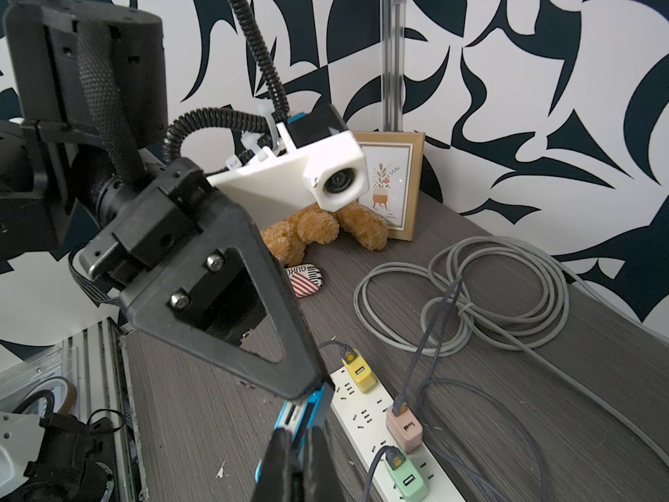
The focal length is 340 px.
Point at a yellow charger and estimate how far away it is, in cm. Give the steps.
Location: (360, 374)
Endpoints: (346, 350), (370, 388)
Apparent span = √((370 - 346)² + (388 - 350)²) = 45 px
Actual span ≈ 5.9 cm
Depth = focal length × actual span / apparent span = 340 × 5.9 / 45 = 44.6 cm
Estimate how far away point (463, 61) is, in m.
0.583
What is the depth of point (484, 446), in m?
0.426
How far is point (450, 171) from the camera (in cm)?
71.6
